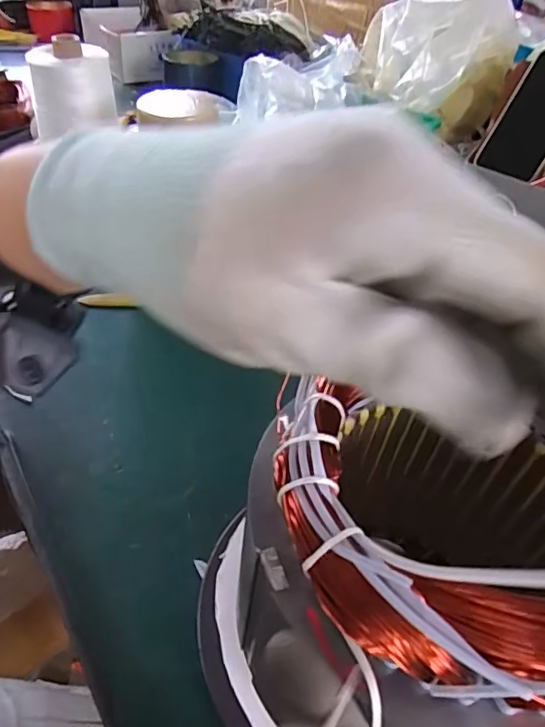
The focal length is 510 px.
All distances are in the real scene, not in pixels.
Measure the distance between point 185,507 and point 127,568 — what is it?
56 millimetres

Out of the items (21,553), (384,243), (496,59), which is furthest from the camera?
(496,59)

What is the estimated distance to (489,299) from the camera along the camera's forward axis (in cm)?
11.9

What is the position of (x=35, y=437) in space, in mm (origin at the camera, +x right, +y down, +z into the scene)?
(-182, 57, 375)

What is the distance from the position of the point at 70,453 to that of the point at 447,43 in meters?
0.719

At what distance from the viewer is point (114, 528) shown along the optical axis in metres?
0.333

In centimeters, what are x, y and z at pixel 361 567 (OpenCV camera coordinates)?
(2.4, 5.7, 14.3)

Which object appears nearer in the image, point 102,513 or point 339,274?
point 339,274

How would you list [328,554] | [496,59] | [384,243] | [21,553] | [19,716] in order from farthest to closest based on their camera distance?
[496,59] > [21,553] > [19,716] > [328,554] > [384,243]

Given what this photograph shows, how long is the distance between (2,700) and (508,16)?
3.098 ft

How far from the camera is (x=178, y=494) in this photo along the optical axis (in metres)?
0.357

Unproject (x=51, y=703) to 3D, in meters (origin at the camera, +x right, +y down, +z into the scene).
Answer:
(-0.189, 0.291, 0.415)

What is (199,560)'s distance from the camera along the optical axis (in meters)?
0.320

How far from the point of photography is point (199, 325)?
0.141 metres

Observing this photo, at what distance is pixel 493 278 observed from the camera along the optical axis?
0.383ft

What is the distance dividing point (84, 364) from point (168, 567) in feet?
0.676

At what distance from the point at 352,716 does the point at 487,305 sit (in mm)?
114

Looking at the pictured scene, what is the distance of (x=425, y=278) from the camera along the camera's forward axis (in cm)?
12.0

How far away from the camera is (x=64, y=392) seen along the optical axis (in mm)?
415

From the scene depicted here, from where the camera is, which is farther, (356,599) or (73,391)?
(73,391)

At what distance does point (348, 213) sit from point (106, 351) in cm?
38.4

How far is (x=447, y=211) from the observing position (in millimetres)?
114

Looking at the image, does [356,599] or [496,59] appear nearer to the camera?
[356,599]
